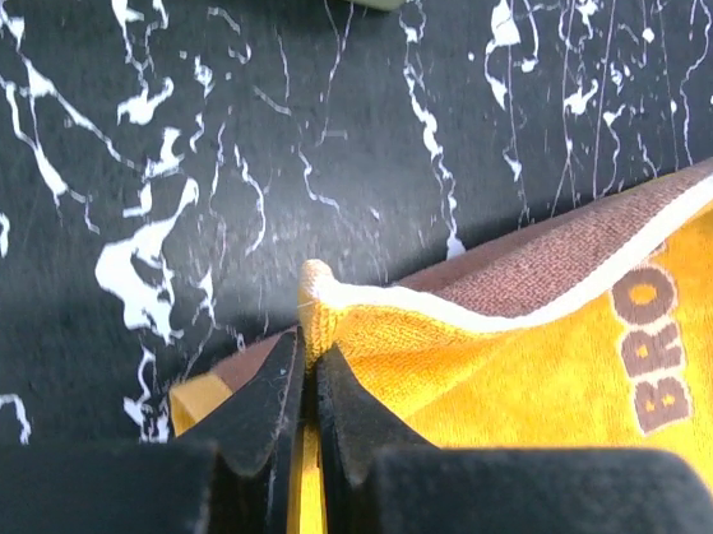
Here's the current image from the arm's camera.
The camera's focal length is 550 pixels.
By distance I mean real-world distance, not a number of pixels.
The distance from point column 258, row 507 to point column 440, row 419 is 17 cm.
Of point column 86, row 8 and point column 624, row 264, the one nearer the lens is point column 624, row 264.
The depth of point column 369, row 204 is 22 cm.
